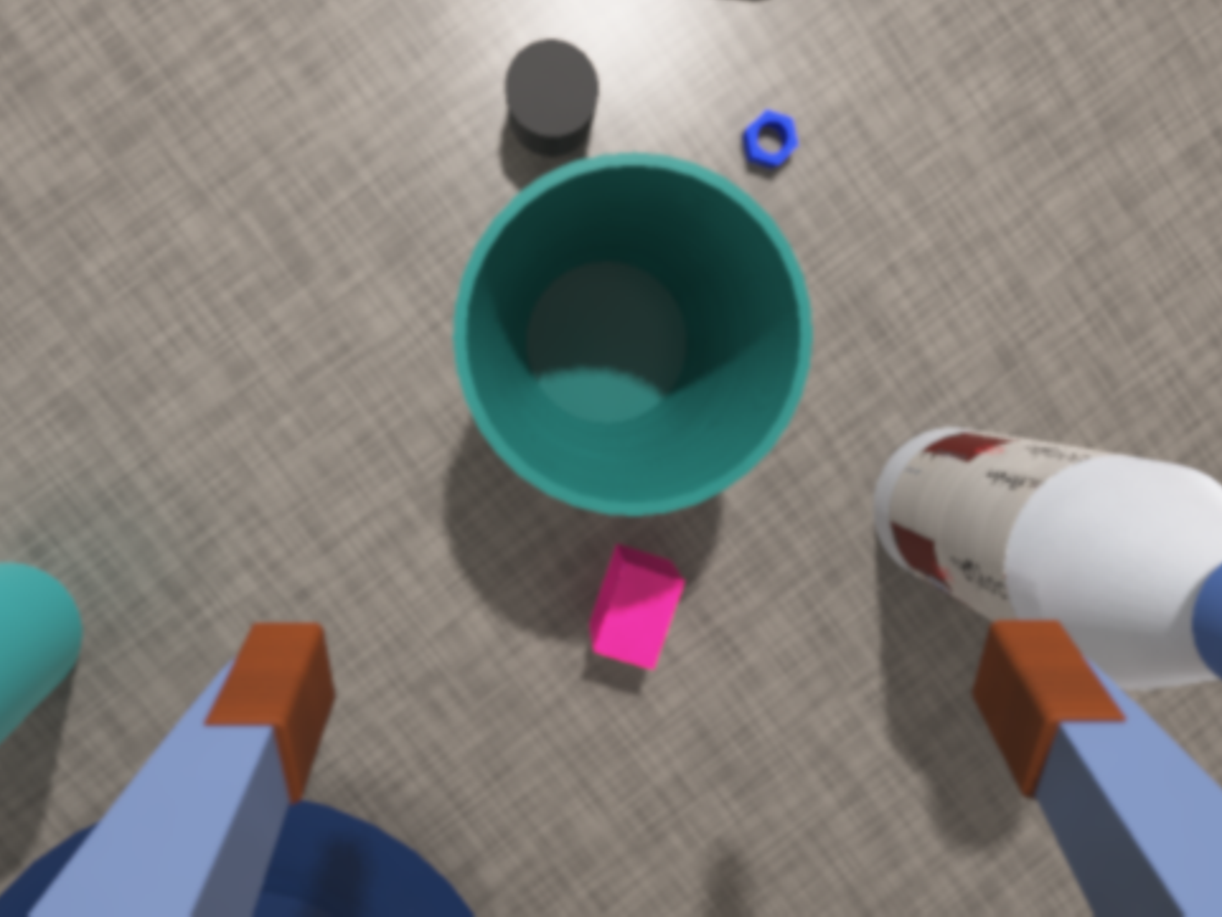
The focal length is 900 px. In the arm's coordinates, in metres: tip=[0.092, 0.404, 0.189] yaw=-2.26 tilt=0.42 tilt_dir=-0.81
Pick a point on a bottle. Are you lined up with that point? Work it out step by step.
Bottle: at (1081, 549)
Spot straight below the gripper: (589, 485)
Error right in the image: about 0.107 m
Error up in the image: about 0.002 m
Image right, in the arm's axes = (cos(yaw), sin(yaw)) = (cos(-2.26), sin(-2.26)) = (-0.636, -0.772)
Image up, in the arm's axes = (-sin(yaw), cos(yaw)) = (0.772, -0.636)
Move = error right * image right + error up * image up = 0.107 * (-0.636, -0.772) + 0.002 * (0.772, -0.636) = (-0.067, -0.084) m
Goal = tip + move = (0.092, 0.404) + (-0.067, -0.084) = (0.025, 0.320) m
Distance to move = sqrt((-0.067)^2 + (-0.084)^2) = 0.107 m
Lined up (within 0.02 m)? 0.107 >= 0.02, so no
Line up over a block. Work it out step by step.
Block: at (636, 605)
Spot straight below the gripper: (589, 485)
Error right in the image: about 0.014 m
Error up in the image: about -0.034 m
Image right, in the arm's axes = (cos(yaw), sin(yaw)) = (cos(-2.26), sin(-2.26)) = (-0.636, -0.772)
Image up, in the arm's axes = (-sin(yaw), cos(yaw)) = (0.772, -0.636)
Move = error right * image right + error up * image up = 0.014 * (-0.636, -0.772) + (-0.034) * (0.772, -0.636) = (-0.035, 0.011) m
Goal = tip + move = (0.092, 0.404) + (-0.035, 0.011) = (0.057, 0.415) m
Distance to move = sqrt((-0.035)^2 + 0.011^2) = 0.037 m
Lined up before moving (within 0.02 m)? 0.037 >= 0.02, so no
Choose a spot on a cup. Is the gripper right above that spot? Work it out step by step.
Cup: at (633, 334)
Spot straight below the gripper: (589, 485)
Error right in the image: about 0.014 m
Error up in the image: about 0.053 m
Image right, in the arm's axes = (cos(yaw), sin(yaw)) = (cos(-2.26), sin(-2.26)) = (-0.636, -0.772)
Image up, in the arm's axes = (-sin(yaw), cos(yaw)) = (0.772, -0.636)
Move = error right * image right + error up * image up = 0.014 * (-0.636, -0.772) + 0.053 * (0.772, -0.636) = (0.032, -0.045) m
Goal = tip + move = (0.092, 0.404) + (0.032, -0.045) = (0.124, 0.359) m
Distance to move = sqrt(0.032^2 + (-0.045)^2) = 0.055 m
Lined up (within 0.02 m)? 0.055 >= 0.02, so no
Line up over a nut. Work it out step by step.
Nut: at (781, 128)
Spot straight below the gripper: (589, 485)
Error right in the image: about 0.064 m
Error up in the image: about 0.123 m
Image right, in the arm's axes = (cos(yaw), sin(yaw)) = (cos(-2.26), sin(-2.26)) = (-0.636, -0.772)
Image up, in the arm's axes = (-sin(yaw), cos(yaw)) = (0.772, -0.636)
Move = error right * image right + error up * image up = 0.064 * (-0.636, -0.772) + 0.123 * (0.772, -0.636) = (0.054, -0.128) m
Goal = tip + move = (0.092, 0.404) + (0.054, -0.128) = (0.146, 0.276) m
Distance to move = sqrt(0.054^2 + (-0.128)^2) = 0.139 m
Lined up before moving (within 0.02 m)? 0.139 >= 0.02, so no
